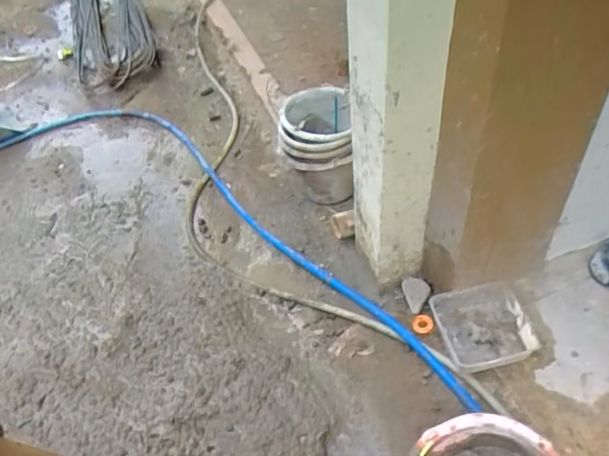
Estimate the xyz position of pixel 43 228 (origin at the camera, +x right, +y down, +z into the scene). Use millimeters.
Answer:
(-965, 2, 1880)

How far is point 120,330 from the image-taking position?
1.438 m

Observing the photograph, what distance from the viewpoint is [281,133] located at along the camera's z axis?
156.7cm

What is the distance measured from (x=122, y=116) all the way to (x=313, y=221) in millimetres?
1156

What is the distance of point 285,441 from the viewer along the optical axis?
1174 millimetres

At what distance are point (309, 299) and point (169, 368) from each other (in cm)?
43.7

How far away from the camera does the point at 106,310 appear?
59.12 inches

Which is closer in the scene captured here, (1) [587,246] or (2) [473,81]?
(2) [473,81]

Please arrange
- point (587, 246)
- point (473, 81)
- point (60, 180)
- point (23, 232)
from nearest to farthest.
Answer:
point (473, 81) < point (587, 246) < point (23, 232) < point (60, 180)

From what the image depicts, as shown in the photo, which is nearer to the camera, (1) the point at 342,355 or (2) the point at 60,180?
(1) the point at 342,355

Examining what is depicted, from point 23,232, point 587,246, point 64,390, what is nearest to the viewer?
point 64,390

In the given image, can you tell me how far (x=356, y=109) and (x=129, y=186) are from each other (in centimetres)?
120.0

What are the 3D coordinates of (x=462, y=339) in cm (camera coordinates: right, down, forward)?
(39.9, 28.2, 129.2)

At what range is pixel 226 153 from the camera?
2.101 meters

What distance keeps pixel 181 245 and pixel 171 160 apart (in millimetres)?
521

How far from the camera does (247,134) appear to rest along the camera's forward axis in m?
2.069

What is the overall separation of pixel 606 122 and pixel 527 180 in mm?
201

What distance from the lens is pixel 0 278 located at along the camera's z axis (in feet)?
5.501

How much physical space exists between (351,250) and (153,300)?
0.617 meters

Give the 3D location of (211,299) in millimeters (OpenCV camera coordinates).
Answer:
(-271, 210, 1486)

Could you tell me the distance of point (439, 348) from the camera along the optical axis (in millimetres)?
1299

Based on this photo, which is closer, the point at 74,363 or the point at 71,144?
the point at 74,363

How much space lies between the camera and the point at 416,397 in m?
1.236
